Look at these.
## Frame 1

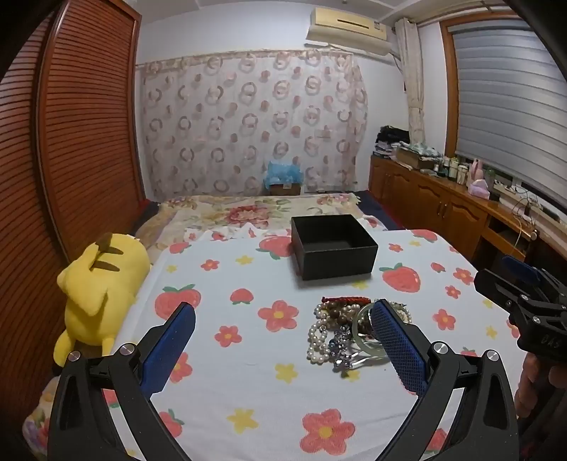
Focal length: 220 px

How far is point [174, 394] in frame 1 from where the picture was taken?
17.8 centimetres.
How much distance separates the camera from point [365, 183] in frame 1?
232.2 centimetres.
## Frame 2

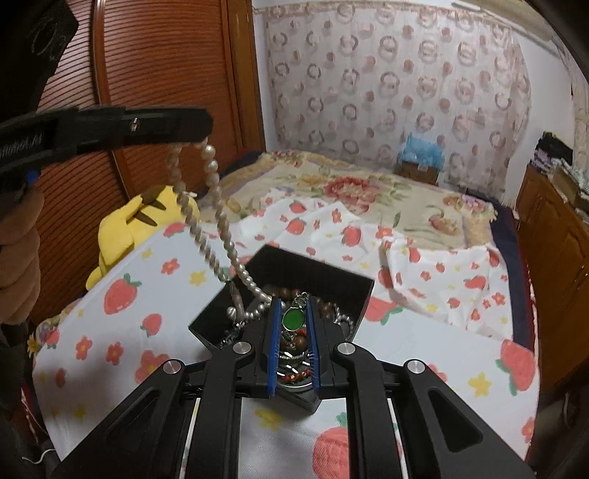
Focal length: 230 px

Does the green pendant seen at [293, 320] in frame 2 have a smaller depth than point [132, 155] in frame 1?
Yes.
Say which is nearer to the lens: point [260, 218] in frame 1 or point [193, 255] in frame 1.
Point [193, 255] in frame 1.
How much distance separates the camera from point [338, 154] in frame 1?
209.5 centimetres.
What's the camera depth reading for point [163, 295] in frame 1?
31.7 centimetres.
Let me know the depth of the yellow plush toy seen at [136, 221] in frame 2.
57.7 centimetres.
